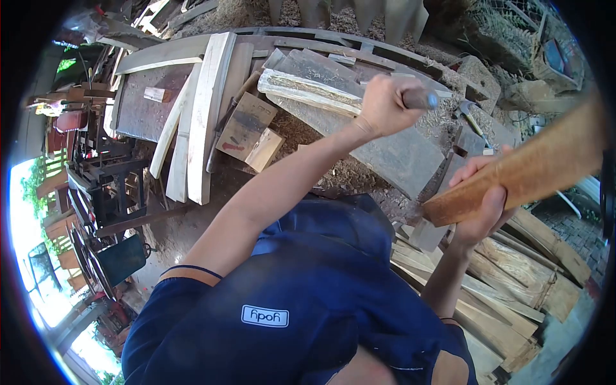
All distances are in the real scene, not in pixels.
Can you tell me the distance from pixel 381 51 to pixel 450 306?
2.581 feet

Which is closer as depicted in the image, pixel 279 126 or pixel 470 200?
pixel 470 200

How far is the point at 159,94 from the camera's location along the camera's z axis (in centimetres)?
54.5

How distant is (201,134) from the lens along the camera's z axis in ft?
1.80

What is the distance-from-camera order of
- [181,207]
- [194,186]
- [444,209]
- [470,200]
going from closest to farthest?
[470,200], [444,209], [194,186], [181,207]

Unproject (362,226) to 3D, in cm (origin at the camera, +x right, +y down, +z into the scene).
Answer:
(9.0, 6.0, 35.8)

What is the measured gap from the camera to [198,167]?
59.2cm

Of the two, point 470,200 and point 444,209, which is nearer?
point 470,200

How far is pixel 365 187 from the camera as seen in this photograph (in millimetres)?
592

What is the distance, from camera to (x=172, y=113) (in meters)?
0.59

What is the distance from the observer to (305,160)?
0.826ft

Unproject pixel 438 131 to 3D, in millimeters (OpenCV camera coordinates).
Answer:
(390, -198, 507)

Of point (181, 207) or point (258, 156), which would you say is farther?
point (181, 207)

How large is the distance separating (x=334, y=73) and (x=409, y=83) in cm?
25.1

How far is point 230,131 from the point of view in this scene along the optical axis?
0.54 meters

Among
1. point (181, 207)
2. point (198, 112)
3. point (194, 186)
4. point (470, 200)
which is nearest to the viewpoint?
point (470, 200)

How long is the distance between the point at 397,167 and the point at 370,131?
219 mm

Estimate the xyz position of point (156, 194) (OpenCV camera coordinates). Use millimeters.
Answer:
(-1444, -1, 1383)

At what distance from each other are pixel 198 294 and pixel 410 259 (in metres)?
1.22

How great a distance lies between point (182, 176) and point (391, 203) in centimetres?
76.1

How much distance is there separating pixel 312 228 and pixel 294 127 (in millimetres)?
355

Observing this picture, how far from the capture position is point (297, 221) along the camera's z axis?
357 millimetres

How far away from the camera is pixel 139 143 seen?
1367 millimetres
